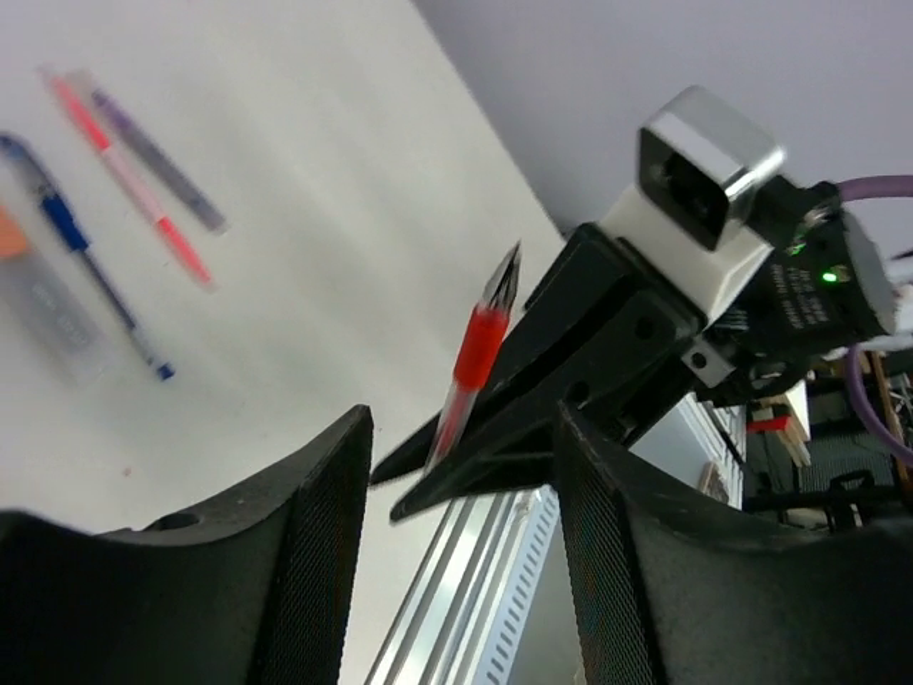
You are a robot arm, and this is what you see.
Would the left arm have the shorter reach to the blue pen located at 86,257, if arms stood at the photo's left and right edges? Yes.
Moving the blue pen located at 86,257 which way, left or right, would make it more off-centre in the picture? Left.
